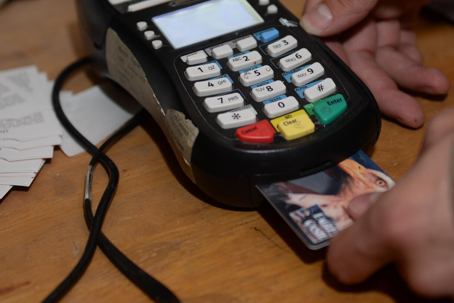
what depth is the credit card terminal at
(A) 81.9 centimetres (B) 141.0 centimetres (C) 243.0 centimetres (D) 47.5 centimetres
Answer: (D) 47.5 centimetres
Checking: how far is the credit card terminal at <223, 71> from pixel <22, 230>?
(A) 8.0 centimetres (B) 12.3 centimetres
Answer: (B) 12.3 centimetres
Where along the depth axis is the eagle cash card, counting from the camera?
(A) 220.8 centimetres (B) 75.3 centimetres (C) 43.9 centimetres (D) 128.9 centimetres
Answer: (C) 43.9 centimetres
Compute the depth of pixel <142, 197> in camera coordinates.
(A) 46.9 centimetres (B) 32.5 centimetres
Answer: (A) 46.9 centimetres
Depth to pixel <216, 114>, please.
(A) 153.6 centimetres (B) 67.9 centimetres (C) 45.2 centimetres (D) 102.2 centimetres
Answer: (C) 45.2 centimetres
Estimate depth: pixel <22, 230>.
(A) 45.3 centimetres (B) 13.3 centimetres (C) 7.2 centimetres (D) 24.5 centimetres
Answer: (A) 45.3 centimetres
